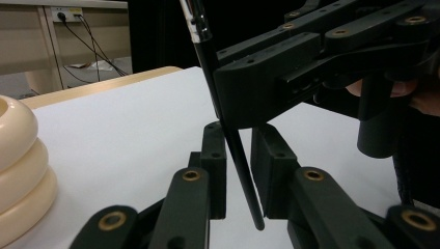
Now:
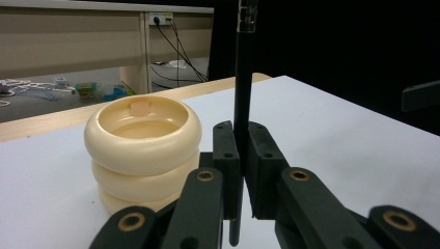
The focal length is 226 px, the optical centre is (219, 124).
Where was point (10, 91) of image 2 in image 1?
out of view
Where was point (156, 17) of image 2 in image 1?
[60, 12]
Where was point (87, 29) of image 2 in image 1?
out of view
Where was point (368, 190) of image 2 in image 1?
hidden
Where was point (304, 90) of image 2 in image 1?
hidden
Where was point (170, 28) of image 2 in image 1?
[81, 25]
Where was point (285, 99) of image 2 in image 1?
[192, 88]
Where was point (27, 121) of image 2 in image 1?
out of view
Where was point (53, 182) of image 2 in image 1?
out of view
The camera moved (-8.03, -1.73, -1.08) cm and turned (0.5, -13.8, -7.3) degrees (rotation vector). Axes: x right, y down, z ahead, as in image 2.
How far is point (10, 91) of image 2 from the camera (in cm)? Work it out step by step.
Match in image 1: out of view, so can't triangulate
Depth by eye ≈ 174.7 cm
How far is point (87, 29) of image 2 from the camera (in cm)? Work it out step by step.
Match in image 1: out of view, so can't triangulate
Depth by eye ≈ 133.4 cm
